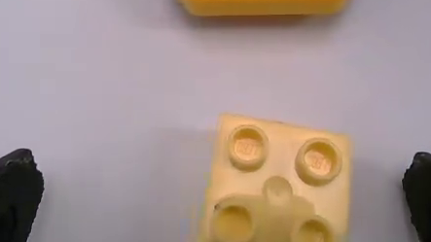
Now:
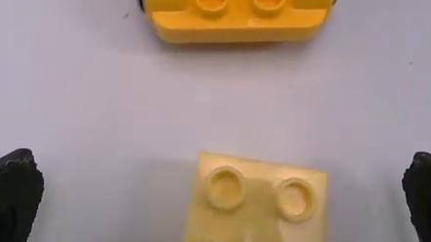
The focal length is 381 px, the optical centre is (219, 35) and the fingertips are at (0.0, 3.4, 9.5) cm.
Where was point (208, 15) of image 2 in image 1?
out of view
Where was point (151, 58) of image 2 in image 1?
[177, 34]
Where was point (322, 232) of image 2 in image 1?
[347, 194]
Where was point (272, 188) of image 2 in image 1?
[295, 146]
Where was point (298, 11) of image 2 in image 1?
out of view
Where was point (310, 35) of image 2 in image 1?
[337, 8]
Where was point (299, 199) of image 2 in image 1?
[322, 161]
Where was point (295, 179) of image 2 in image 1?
[318, 139]
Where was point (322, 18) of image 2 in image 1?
out of view
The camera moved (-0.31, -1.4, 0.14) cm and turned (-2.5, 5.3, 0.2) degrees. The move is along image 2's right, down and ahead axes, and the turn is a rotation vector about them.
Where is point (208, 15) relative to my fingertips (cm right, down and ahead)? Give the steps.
Same point in image 1: out of view, so can't triangulate
Depth ≈ 11.0 cm
Right of the camera = (x - centre x) × depth / focal length = (208 - 219) × 11.0 / 381 = -0.3 cm
Down from the camera = (y - centre y) × depth / focal length = (15 - 35) × 11.0 / 381 = -0.6 cm
From the fingertips = (right, down, depth) - fingertips = (-0.3, -0.6, 11.0) - (0.0, 3.4, 9.5) = (-0.3, -4.0, 1.5) cm
Between the fingers? no
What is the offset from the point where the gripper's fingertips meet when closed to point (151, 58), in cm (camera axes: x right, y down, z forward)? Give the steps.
Same point in image 1: (177, 34)
Lens distortion: small
With the camera's turn undone = (177, 34) rotated by (2.5, -5.3, -0.2) degrees = (141, 17)
Disparity in y = 17 - 58 = -41 px
Pixels from centre = 17 - 35 = -18 px
Depth = (focal length × move down - pixels from centre × move ahead) / disparity = (381 × (-1.4) - (-18) × 0.14) / (-41) = (-533.4 - (-2.52)) / (-41) = -530.88 / (-41) = 12.9 cm
Right of the camera = (x - centre x) × depth / focal length = (151 - 219) × 12.9 / 381 = -2.3 cm
Down from the camera = (y - centre y) × depth / focal length = (58 - 35) × 12.9 / 381 = 0.8 cm
From the fingertips = (right, down, depth) - fingertips = (-2.3, 0.8, 12.9) - (0.0, 3.4, 9.5) = (-2.3, -2.6, 3.4) cm
Between the fingers? no
